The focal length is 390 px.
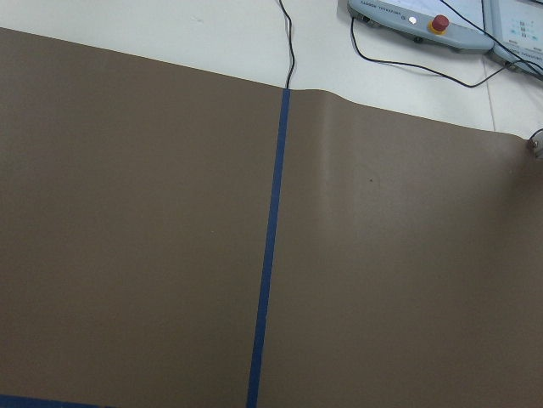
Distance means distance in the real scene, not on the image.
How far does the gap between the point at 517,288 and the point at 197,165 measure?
1.351 feet

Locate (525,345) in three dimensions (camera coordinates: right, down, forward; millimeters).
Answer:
(291, 159, 450)

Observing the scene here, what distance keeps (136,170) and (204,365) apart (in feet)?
0.724

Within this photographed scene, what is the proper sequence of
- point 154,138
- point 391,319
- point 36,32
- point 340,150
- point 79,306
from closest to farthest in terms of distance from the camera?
1. point 79,306
2. point 391,319
3. point 154,138
4. point 340,150
5. point 36,32

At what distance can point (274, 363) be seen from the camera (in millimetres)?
392

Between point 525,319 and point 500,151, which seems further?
point 500,151

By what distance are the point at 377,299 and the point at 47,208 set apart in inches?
14.34

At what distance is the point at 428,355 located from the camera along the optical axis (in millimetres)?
424

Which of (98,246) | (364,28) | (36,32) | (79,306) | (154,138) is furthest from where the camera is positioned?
(364,28)

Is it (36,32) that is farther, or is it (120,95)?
(36,32)

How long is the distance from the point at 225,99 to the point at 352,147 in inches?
6.86

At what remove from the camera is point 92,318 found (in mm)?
376

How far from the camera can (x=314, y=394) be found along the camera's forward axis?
0.387 m

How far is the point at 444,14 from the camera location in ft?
2.535

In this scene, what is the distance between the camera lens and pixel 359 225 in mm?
469

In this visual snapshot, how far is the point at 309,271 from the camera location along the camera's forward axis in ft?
1.429

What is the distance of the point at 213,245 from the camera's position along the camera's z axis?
1.400ft

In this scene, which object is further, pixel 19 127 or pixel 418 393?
pixel 19 127

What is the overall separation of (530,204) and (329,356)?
0.353 meters

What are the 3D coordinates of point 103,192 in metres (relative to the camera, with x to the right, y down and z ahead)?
(-0.182, -0.015, 0.426)

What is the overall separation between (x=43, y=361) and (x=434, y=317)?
399mm

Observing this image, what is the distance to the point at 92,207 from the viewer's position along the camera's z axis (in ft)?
1.370

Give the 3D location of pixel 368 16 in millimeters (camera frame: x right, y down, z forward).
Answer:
(181, -354, 737)
